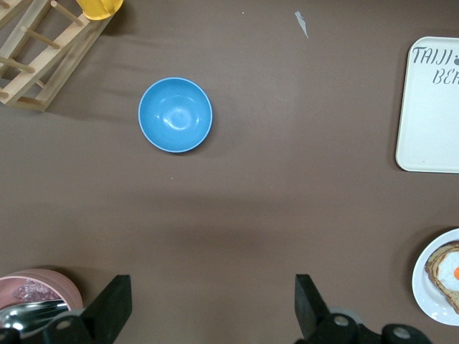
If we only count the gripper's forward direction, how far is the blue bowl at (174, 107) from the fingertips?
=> Roughly 0.39 meters ahead of the tips.
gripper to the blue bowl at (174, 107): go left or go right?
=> My answer: left.
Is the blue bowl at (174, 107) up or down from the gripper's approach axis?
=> Shift up.
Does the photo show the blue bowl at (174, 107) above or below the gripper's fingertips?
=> The blue bowl at (174, 107) appears above the gripper's fingertips in the photo.
